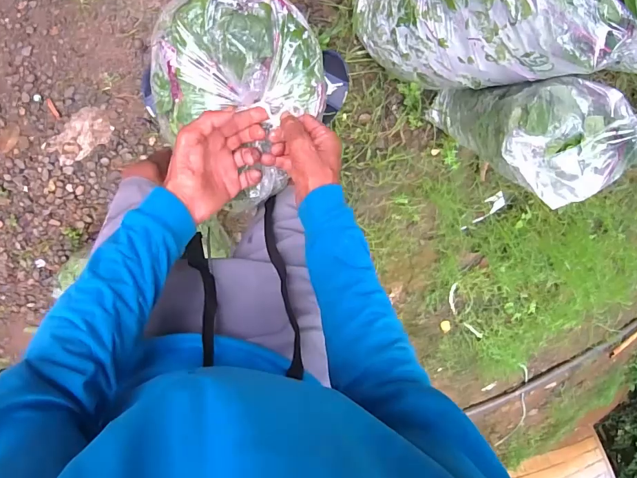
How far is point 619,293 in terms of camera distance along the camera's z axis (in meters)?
1.845

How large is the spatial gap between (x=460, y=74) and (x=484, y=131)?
0.135m

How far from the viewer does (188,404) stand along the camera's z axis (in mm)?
262

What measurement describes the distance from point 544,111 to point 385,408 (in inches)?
21.96

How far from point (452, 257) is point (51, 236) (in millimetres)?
1412

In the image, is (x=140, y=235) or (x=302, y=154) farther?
(x=302, y=154)

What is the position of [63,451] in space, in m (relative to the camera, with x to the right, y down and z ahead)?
(-0.179, 0.155, 0.235)

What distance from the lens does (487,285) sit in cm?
178.4

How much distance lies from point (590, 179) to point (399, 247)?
2.869 ft

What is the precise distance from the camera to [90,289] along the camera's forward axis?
34.1 centimetres

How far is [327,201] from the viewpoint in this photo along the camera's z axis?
446mm

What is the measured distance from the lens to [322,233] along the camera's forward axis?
1.453 ft

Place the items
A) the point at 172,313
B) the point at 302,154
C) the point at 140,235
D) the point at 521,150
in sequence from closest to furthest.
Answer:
1. the point at 140,235
2. the point at 302,154
3. the point at 172,313
4. the point at 521,150

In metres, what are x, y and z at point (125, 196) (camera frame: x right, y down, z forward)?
(-0.272, -0.062, 0.556)

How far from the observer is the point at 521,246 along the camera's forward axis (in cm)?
152.4

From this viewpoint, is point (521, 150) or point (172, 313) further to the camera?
point (521, 150)

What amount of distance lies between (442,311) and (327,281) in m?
1.515

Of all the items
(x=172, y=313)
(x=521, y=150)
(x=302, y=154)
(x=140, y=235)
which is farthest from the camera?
(x=521, y=150)

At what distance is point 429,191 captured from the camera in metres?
1.329

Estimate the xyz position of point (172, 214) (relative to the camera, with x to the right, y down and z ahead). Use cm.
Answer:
(-14.8, -2.5, 41.2)

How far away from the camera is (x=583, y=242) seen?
1540mm

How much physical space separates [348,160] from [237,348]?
2.624 ft
